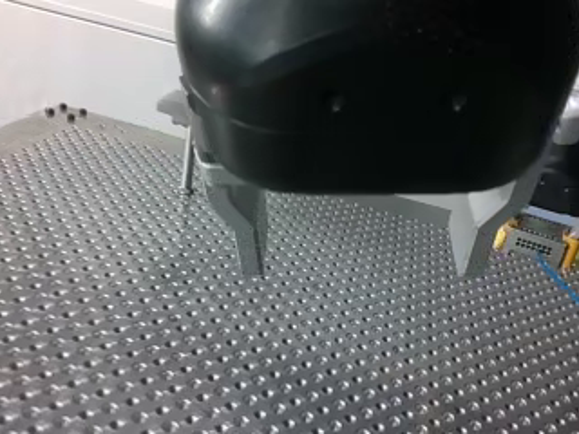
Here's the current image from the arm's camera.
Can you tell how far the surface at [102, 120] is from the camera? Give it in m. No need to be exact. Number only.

0.78

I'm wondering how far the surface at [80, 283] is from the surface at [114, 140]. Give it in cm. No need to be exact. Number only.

32

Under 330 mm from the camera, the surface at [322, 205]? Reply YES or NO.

NO

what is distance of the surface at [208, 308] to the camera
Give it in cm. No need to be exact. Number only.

46

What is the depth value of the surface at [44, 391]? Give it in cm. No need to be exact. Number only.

35

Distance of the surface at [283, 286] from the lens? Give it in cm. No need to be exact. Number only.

51

